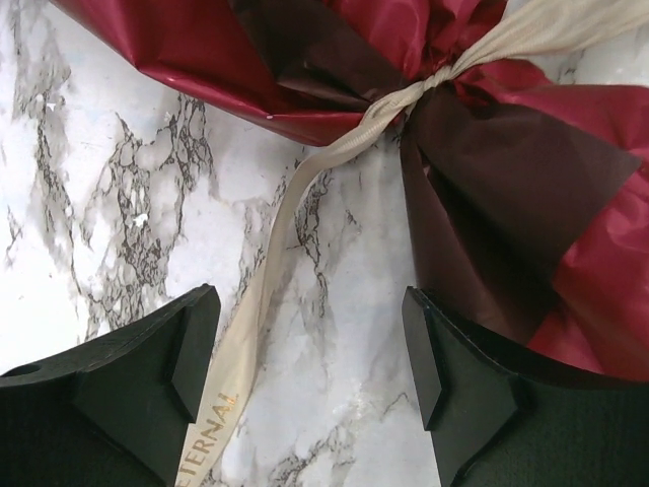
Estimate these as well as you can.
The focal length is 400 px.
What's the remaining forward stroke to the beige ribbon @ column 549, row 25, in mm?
56 mm
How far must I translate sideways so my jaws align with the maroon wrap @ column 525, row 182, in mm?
Right 61 mm
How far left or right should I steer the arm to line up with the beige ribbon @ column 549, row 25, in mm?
Right 79 mm
